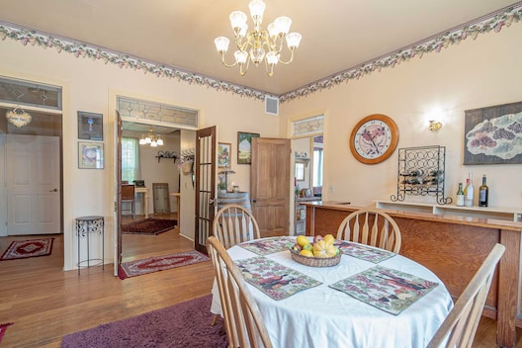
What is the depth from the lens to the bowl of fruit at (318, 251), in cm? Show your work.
Edge pixels: (289, 252), (340, 250)
Real span across the view ≈ 28.7 cm
Apparent span = √((340 − 289)² + (252 − 250)²) = 51 px
Focal length ≈ 260 px
Distance = focal length × real span ÷ apparent span = 260 × 28.7 ÷ 51 = 146.3 cm
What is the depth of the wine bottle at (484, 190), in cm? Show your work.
Edge pixels: (484, 174), (483, 207)
Real span across the view ≈ 33.4 cm
Apparent span = √((484 − 483)² + (207 − 174)²) = 33 px
Distance = focal length × real span ÷ apparent span = 260 × 33.4 ÷ 33 = 263.2 cm
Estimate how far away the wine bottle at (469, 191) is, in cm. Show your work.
Edge pixels: (469, 172), (469, 207)
Real span across the view ≈ 36.4 cm
Apparent span = 207 − 172 = 35 px
Distance = focal length × real span ÷ apparent span = 260 × 36.4 ÷ 35 = 270.4 cm
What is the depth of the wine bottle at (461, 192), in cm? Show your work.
Edge pixels: (461, 182), (460, 206)
Real span across the view ≈ 26.0 cm
Apparent span = √((461 − 460)² + (206 − 182)²) = 24 px
Distance = focal length × real span ÷ apparent span = 260 × 26.0 ÷ 24 = 281.7 cm
